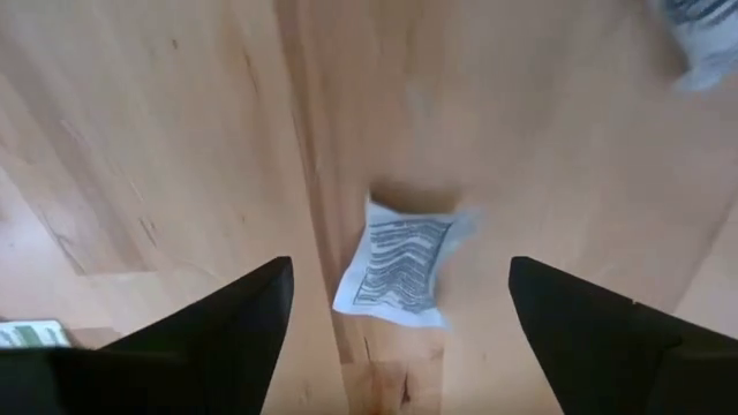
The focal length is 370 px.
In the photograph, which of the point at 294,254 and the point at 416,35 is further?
the point at 294,254

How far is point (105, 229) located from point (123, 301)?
0.036m

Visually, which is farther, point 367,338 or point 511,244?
point 367,338

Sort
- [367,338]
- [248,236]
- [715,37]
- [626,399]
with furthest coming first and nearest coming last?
[367,338] > [248,236] > [715,37] > [626,399]

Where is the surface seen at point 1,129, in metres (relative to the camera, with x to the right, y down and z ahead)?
(-0.106, -0.023, 0.106)

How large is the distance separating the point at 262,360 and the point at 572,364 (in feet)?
0.223

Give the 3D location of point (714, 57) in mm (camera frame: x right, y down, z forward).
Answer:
(84, -38, 91)

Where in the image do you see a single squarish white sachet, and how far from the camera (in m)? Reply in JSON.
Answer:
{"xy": [397, 264], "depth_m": 0.130}

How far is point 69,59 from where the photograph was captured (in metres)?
0.095

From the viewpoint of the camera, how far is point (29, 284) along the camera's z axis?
140mm

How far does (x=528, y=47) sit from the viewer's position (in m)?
0.094

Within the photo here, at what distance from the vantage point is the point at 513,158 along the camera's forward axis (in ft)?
0.365

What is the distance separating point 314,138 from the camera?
108 millimetres

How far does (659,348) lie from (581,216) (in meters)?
0.071

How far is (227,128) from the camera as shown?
0.350ft

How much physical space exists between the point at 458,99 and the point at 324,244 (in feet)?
0.212

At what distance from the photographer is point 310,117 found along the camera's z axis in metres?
0.104

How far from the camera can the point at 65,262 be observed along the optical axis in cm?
13.4
